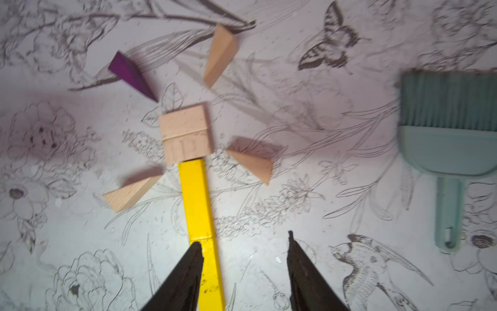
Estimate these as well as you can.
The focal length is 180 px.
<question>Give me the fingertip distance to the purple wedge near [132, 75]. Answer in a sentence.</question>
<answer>The purple wedge near [132, 75] is located 9 in from the end effector's fingertips.</answer>
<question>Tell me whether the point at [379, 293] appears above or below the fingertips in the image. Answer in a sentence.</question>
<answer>In the image, the point at [379, 293] is below the fingertips.</answer>
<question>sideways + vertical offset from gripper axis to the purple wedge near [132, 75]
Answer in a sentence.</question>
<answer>In gripper coordinates, pointing the fingers straight at the purple wedge near [132, 75] calls for a shift of 5 in to the left and 3 in up.</answer>
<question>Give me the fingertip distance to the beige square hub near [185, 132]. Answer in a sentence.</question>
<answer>The beige square hub near [185, 132] is located 6 in from the end effector's fingertips.</answer>
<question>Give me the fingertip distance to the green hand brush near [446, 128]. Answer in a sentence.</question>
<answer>The green hand brush near [446, 128] is located 11 in from the end effector's fingertips.</answer>
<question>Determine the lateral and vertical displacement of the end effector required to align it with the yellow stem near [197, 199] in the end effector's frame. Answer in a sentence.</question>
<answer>The sideways and vertical offset from the gripper's axis to the yellow stem near [197, 199] is 2 in to the left and 2 in down.</answer>
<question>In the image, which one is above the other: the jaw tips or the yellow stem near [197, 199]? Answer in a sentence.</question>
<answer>In the image, the yellow stem near [197, 199] is above the jaw tips.</answer>
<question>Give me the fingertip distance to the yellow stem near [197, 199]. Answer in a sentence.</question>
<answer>The yellow stem near [197, 199] is located 5 in from the end effector's fingertips.</answer>
